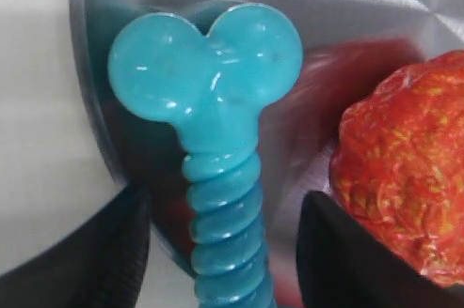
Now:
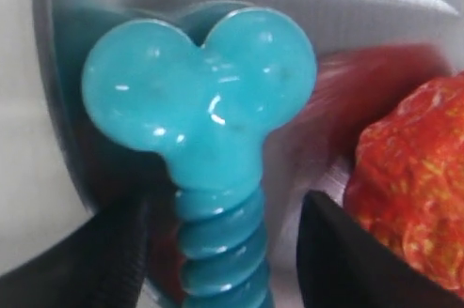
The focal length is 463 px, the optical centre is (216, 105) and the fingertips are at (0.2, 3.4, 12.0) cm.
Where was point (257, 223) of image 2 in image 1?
[252, 183]
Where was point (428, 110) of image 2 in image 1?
[399, 89]
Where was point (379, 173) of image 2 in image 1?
[357, 143]
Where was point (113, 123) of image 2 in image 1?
[133, 98]
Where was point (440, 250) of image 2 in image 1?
[407, 204]
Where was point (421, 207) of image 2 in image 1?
[391, 169]
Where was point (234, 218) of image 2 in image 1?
[233, 177]
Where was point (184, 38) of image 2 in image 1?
[192, 27]
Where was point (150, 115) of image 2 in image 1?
[163, 92]
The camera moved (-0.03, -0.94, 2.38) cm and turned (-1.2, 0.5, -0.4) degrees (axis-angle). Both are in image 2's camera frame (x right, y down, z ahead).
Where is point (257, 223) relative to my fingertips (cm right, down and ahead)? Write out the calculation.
Match in image 1: (252, 183)
Lens distortion: small
Corrected for the turn = (252, 183) rotated by (1.2, -0.5, 0.4) degrees = (247, 173)
Disparity in y = 173 - 223 = -50 px
Pixels from centre = 173 - 105 = 68 px
Depth = (focal length * move down - pixels from centre * move ahead) / disparity = (463 * (-0.94) - 68 * 2.38) / (-50) = (-435.22 - 161.84) / (-50) = -597.06 / (-50) = 11.9 cm
Right of the camera = (x - centre x) * depth / focal length = (257 - 216) * 11.9 / 463 = 1.1 cm
Down from the camera = (y - centre y) * depth / focal length = (223 - 105) * 11.9 / 463 = 3.0 cm
Offset = (right, down, depth) - fingertips = (1.1, 3.0, 11.9) - (0.2, 3.4, 12.0) = (0.9, -0.4, -0.1) cm
Between the fingers? yes
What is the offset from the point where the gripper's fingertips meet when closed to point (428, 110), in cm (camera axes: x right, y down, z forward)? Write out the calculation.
Match in image 1: (399, 89)
Lens distortion: small
Corrected for the turn = (399, 89) rotated by (1.2, -0.5, 0.4) degrees = (395, 81)
Disparity in x = 395 - 428 = -33 px
Pixels from centre = 395 - 216 = 179 px
Depth = (focal length * move right - pixels from centre * move ahead) / disparity = (463 * (-0.03) - 179 * 2.38) / (-33) = (-13.89 - 426.02) / (-33) = -439.91 / (-33) = 13.3 cm
Right of the camera = (x - centre x) * depth / focal length = (428 - 216) * 13.3 / 463 = 6.1 cm
Down from the camera = (y - centre y) * depth / focal length = (110 - 105) * 13.3 / 463 = 0.1 cm
Offset = (right, down, depth) - fingertips = (6.1, 0.1, 13.3) - (0.2, 3.4, 12.0) = (5.9, -3.3, 1.3) cm
Between the fingers? no
